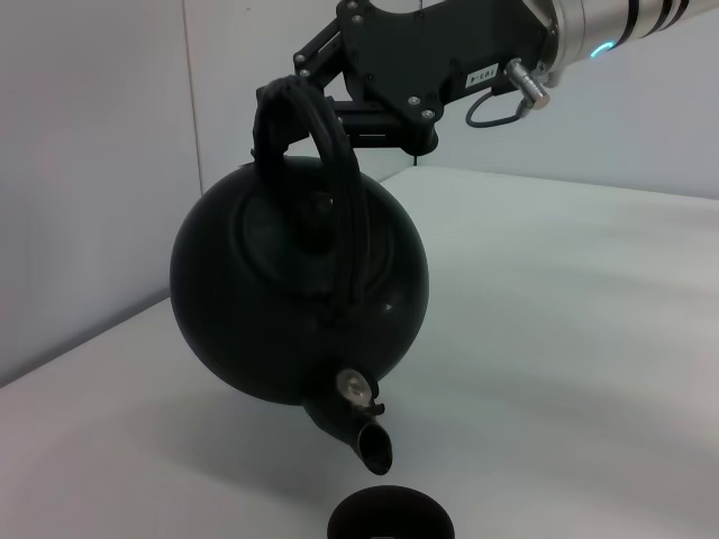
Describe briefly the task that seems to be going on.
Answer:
Pouring from a kettle
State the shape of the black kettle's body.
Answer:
Round, roughly spherical
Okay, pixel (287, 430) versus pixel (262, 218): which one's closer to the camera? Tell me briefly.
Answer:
Of pixel (287, 430) and pixel (262, 218), the camera is closer to pixel (262, 218).
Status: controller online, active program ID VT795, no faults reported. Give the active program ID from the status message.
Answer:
VT795
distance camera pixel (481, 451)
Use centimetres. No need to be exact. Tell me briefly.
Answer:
From where the picture was taken, pixel (481, 451) is about 37 centimeters away.
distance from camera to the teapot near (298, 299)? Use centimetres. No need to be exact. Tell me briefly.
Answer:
From the lens, the teapot near (298, 299) is about 29 centimeters away.
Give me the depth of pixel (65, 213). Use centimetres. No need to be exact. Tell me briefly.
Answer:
The estimated depth of pixel (65, 213) from the camera is 47 centimeters.
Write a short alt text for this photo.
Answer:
Robot arm tilting a black kettle
